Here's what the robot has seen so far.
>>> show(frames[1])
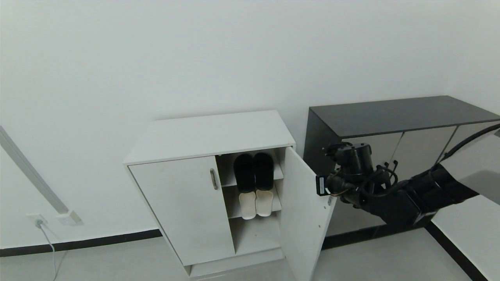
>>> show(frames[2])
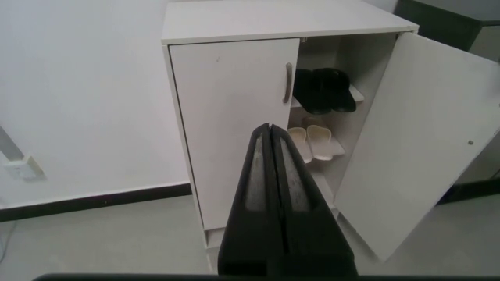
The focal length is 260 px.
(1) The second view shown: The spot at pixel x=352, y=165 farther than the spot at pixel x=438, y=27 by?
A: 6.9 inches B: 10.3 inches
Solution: A: 6.9 inches
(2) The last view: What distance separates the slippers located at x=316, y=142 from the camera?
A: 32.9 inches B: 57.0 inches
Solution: A: 32.9 inches
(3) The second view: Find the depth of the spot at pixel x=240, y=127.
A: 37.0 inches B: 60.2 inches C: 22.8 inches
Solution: C: 22.8 inches
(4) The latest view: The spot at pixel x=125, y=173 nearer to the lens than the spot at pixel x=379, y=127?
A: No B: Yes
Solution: A: No
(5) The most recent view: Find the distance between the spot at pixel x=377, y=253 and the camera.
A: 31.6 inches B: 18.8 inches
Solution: A: 31.6 inches
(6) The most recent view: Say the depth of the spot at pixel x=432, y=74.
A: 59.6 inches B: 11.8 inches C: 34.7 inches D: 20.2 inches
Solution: D: 20.2 inches
